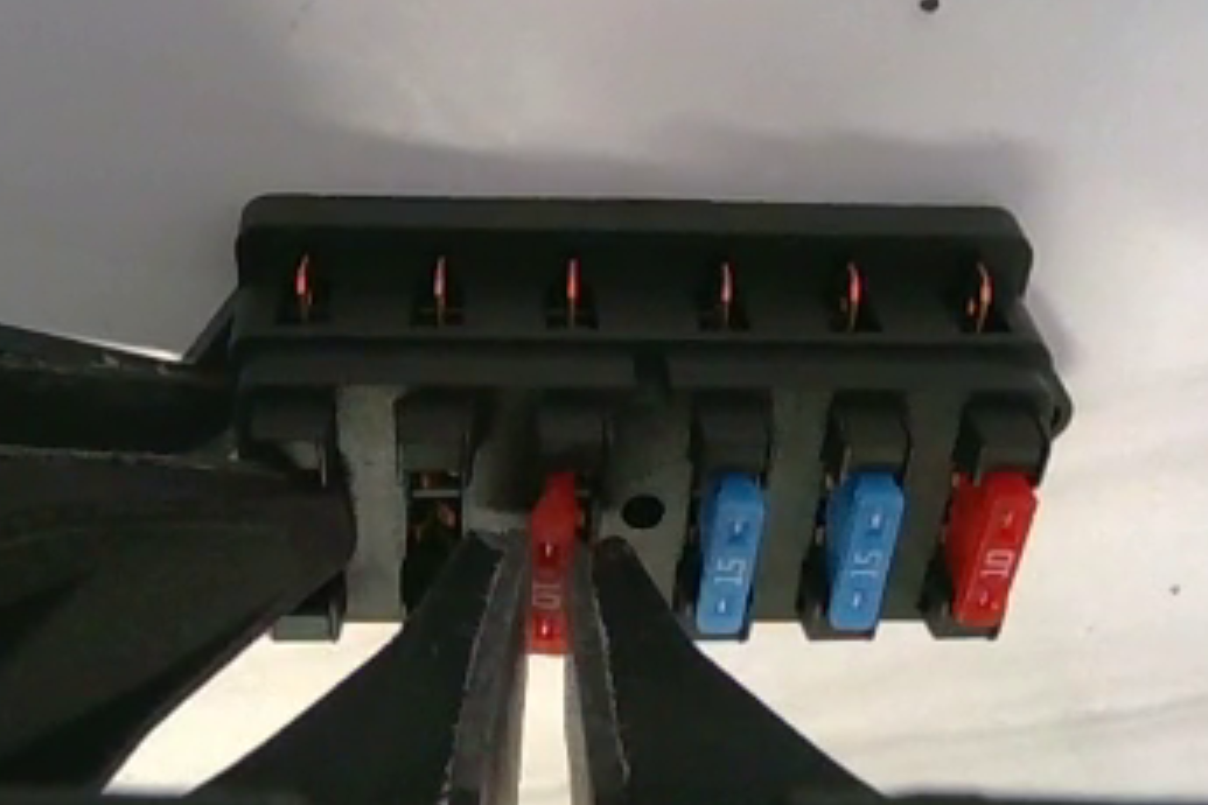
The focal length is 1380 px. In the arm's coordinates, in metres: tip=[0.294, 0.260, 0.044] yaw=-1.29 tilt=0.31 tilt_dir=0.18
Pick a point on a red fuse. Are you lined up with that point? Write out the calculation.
Red fuse: at (992, 512)
Spot straight below the gripper: (518, 563)
Error right in the picture ≈ 0.051 m
Error up in the picture ≈ 0.004 m
Picture right, in the arm's axes = (cos(yaw), sin(yaw)) = (cos(-1.29), sin(-1.29)) = (0.277, -0.961)
Picture up, in the arm's axes = (-sin(yaw), cos(yaw)) = (0.961, 0.277)
Move = error right · picture right + error up · picture up = 0.051 · (0.277, -0.961) + 0.004 · (0.961, 0.277) = (0.018, -0.048) m
Goal = tip + move = (0.294, 0.260) + (0.018, -0.048) = (0.312, 0.212) m
Length of the move = √(0.018² + (-0.048)²) = 0.051 m
Lined up (within 0.02 m)? 0.051 ≥ 0.02, so no
